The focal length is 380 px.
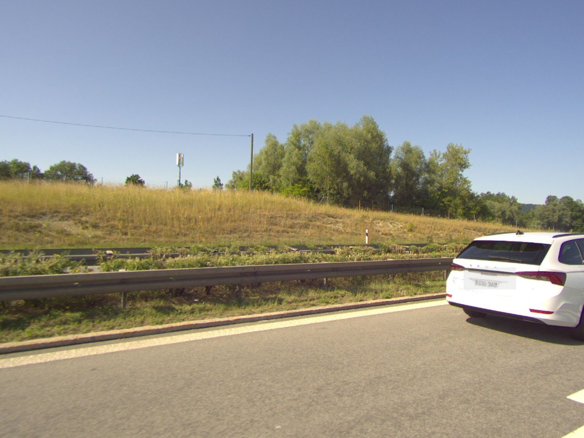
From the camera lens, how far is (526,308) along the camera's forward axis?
14.6 ft

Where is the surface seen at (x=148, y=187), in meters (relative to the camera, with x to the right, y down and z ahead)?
(-11.89, -2.51, 30.55)

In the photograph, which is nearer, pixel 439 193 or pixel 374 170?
pixel 374 170

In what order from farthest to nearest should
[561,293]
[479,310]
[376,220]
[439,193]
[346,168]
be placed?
[439,193]
[346,168]
[376,220]
[561,293]
[479,310]

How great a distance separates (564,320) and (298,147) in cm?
5390

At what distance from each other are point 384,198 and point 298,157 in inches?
652

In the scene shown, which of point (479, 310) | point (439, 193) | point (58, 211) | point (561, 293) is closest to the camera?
point (479, 310)

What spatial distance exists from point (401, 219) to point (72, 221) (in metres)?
30.7

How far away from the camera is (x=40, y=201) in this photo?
2243 centimetres

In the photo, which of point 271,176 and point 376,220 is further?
point 271,176

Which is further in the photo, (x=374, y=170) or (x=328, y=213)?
(x=374, y=170)

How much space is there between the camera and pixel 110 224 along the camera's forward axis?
23112mm

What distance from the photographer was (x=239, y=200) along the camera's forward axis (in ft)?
103

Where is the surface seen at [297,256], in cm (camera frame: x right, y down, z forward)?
(11, 74, 781)

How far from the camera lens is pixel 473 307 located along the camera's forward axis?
154 inches

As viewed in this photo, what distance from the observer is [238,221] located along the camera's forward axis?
2841 centimetres

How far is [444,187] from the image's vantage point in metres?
66.1

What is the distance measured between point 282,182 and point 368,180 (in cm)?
1189

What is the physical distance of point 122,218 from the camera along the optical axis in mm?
23962

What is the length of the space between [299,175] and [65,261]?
48.2 metres

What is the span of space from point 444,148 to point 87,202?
65.7m

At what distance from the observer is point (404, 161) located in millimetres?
66214

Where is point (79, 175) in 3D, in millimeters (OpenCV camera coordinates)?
(-16533, -3282, 28330)
